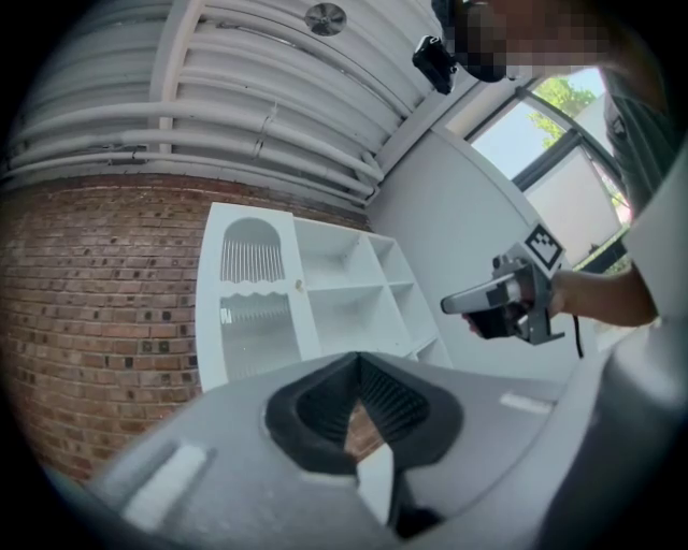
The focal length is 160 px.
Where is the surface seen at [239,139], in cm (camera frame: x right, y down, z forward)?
(-65.9, -81.5, 70.4)

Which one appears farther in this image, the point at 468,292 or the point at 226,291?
the point at 226,291

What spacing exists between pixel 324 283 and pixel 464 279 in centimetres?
88.8

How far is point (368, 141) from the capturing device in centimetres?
125.0

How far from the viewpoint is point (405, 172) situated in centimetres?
128.4

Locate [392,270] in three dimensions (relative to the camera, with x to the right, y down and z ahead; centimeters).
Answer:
(29.1, -2.1, 103.4)

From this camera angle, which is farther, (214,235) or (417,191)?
(417,191)

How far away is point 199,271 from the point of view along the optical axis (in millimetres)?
330

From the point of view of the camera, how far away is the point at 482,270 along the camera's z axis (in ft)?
2.756

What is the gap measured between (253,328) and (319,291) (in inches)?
9.51

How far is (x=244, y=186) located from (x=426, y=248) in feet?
4.553

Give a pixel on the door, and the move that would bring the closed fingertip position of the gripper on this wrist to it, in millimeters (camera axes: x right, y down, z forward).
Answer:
[253, 297], offset (-259, 9, 282)

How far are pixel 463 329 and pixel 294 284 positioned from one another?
41.74 inches

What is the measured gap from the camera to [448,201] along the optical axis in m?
1.004

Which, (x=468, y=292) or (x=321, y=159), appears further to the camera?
(x=321, y=159)

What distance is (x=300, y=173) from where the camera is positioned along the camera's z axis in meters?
1.053

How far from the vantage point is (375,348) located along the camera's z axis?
766mm

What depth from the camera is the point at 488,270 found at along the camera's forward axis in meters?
0.807
